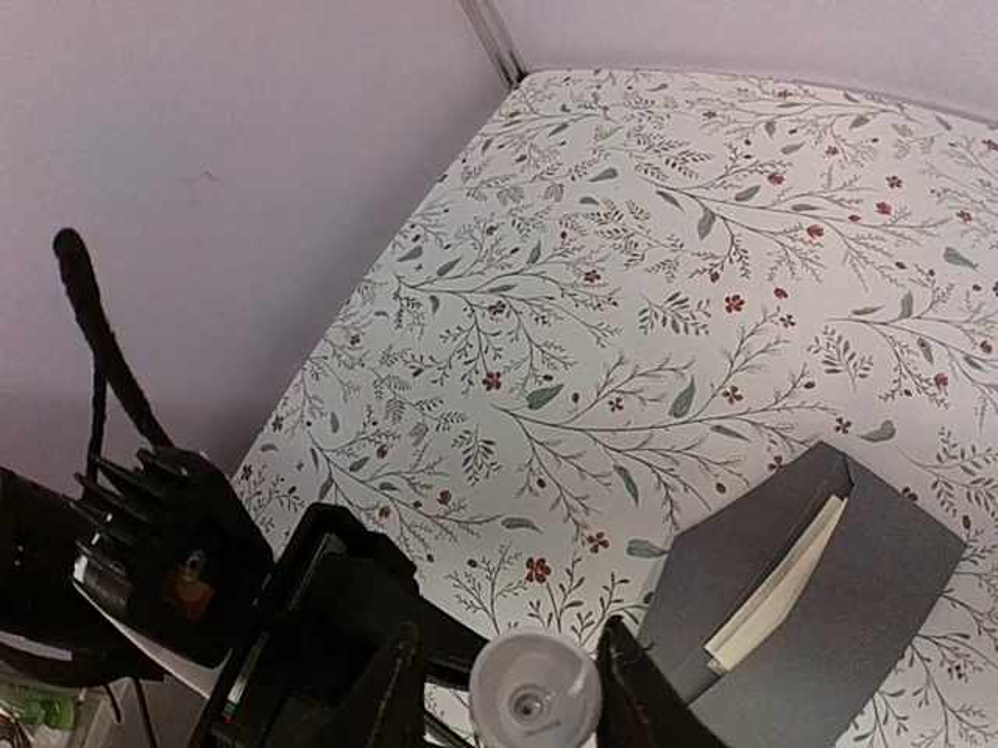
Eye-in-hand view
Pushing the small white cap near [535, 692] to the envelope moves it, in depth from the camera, farther
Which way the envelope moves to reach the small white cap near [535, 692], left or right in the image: left.
